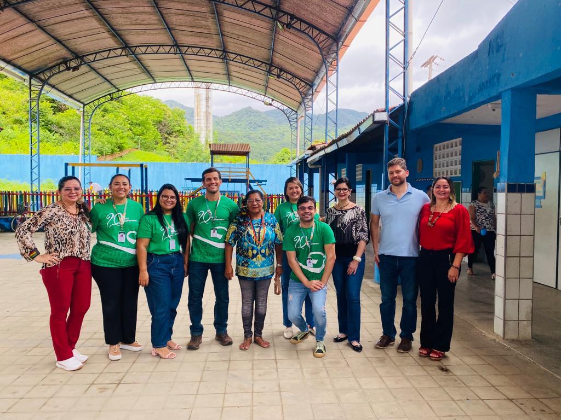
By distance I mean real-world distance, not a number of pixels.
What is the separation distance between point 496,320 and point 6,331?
17.1ft

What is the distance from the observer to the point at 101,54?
54.5 feet

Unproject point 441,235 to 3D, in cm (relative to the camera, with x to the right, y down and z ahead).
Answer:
(139, 23, 370)

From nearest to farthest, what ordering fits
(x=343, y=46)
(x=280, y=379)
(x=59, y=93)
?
(x=280, y=379) < (x=343, y=46) < (x=59, y=93)

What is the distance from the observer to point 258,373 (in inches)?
139

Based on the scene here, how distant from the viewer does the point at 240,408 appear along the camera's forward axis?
298 cm

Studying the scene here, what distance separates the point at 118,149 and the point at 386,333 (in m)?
41.7

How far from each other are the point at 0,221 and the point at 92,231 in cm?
1473

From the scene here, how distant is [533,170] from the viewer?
4281 mm

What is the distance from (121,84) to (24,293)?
55.7ft

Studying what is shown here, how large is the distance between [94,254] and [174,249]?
68 centimetres

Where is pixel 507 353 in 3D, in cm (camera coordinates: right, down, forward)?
(213, 134, 400)

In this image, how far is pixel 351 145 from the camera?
11.3 meters

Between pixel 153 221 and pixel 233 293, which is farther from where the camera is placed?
pixel 233 293

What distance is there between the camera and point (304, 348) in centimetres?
412

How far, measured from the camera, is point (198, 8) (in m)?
12.6

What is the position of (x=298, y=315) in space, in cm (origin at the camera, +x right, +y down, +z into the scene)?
(17, 99, 400)

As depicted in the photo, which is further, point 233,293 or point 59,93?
point 59,93

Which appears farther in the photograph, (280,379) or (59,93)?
(59,93)

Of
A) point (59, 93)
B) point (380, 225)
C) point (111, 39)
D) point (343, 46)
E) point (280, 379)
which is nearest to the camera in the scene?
point (280, 379)

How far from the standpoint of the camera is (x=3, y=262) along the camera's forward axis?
360 inches

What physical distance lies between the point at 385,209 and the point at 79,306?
113 inches

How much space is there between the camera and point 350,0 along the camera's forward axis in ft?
32.3
